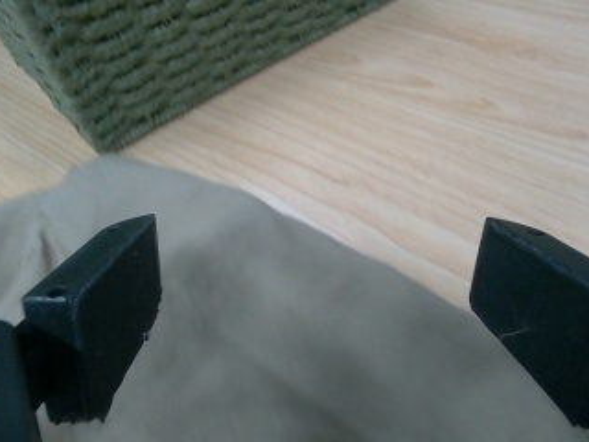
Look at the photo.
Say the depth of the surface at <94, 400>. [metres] 0.066
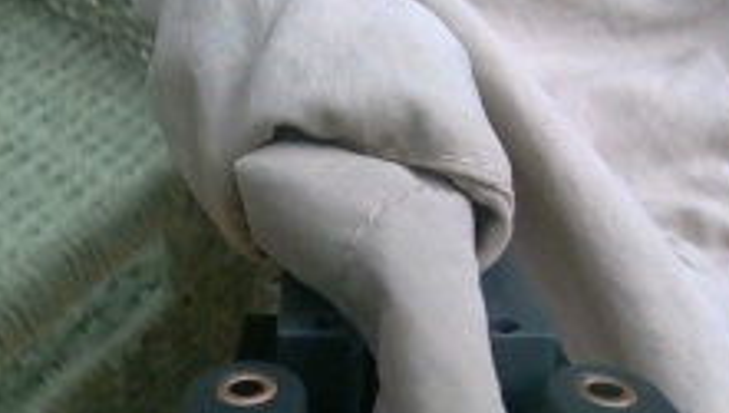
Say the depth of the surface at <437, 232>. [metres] 0.081
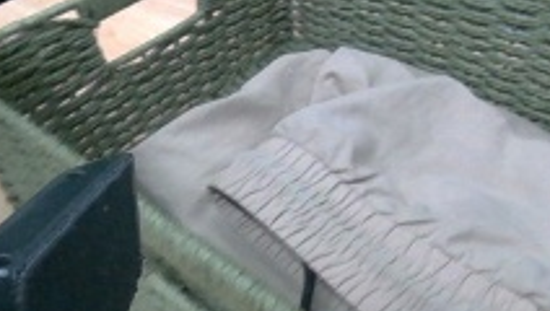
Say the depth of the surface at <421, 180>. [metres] 0.319
